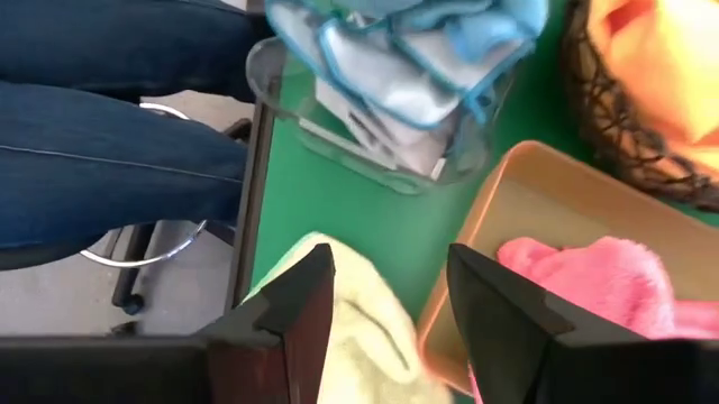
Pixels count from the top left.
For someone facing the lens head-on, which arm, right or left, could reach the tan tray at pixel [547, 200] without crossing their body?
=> Left
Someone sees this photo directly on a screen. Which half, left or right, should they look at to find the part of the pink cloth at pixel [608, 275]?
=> Right
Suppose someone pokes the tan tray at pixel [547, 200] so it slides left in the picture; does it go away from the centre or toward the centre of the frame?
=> Toward the centre
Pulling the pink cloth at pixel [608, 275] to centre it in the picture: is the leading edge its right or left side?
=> Left
